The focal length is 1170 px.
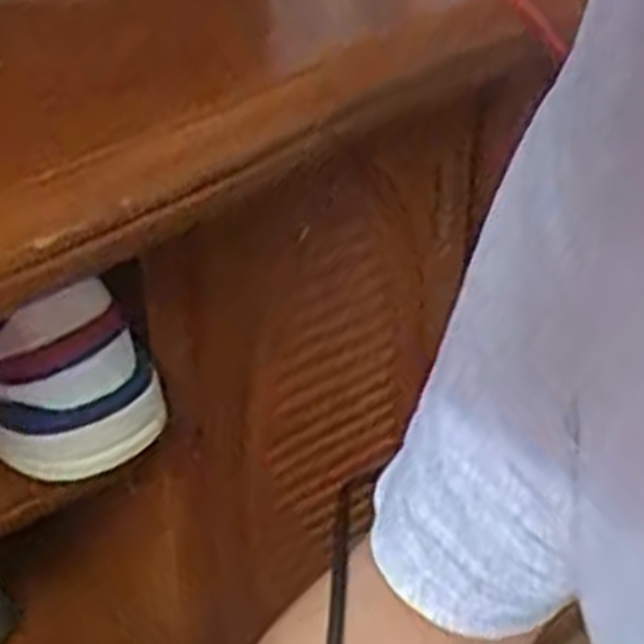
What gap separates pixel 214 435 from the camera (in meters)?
0.706

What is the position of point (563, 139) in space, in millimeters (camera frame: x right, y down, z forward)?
(65, -49, 316)

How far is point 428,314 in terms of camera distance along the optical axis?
0.768 metres

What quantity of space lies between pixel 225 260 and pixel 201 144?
0.133 metres

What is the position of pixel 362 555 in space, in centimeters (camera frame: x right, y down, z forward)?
(1.3, 7.6, 38.4)

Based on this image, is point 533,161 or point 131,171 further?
point 131,171

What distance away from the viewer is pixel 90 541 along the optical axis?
2.402ft

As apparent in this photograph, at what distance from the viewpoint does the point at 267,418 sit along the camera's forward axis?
727 millimetres

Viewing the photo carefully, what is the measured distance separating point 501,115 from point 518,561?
0.443 m

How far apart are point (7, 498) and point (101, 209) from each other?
221 millimetres

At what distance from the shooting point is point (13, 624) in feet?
2.437

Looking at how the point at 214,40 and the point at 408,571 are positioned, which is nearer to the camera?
the point at 408,571

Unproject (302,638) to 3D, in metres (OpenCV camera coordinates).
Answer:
(-0.007, 0.106, 0.395)

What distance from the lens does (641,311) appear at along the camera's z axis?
29.7 centimetres

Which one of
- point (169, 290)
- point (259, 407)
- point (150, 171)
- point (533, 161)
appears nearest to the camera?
point (533, 161)

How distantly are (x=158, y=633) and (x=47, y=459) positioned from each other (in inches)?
8.88

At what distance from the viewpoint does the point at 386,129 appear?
2.243 ft

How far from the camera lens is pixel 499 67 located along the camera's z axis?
726 mm

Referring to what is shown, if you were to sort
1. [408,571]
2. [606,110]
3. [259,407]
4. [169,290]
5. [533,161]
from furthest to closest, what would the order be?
[259,407], [169,290], [408,571], [533,161], [606,110]

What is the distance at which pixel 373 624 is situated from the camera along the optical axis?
37.7 cm

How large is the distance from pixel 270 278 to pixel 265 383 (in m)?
0.074

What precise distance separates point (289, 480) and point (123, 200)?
328 millimetres

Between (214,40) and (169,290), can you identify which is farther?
(214,40)
